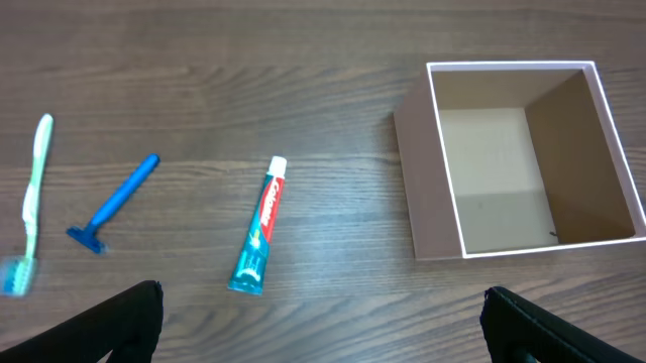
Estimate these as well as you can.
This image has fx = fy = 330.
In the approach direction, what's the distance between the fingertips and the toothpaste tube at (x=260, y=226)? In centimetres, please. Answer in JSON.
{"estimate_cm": 21.6}

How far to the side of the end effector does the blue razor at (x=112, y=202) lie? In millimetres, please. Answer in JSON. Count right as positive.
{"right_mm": -217}

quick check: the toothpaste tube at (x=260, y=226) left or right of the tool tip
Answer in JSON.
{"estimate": "left"}

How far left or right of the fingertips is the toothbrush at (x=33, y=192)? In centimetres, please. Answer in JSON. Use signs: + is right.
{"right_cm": -30.1}

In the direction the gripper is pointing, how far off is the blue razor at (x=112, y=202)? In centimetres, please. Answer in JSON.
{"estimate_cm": 21.9}

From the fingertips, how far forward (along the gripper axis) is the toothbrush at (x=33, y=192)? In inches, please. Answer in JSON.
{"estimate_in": 8.9}

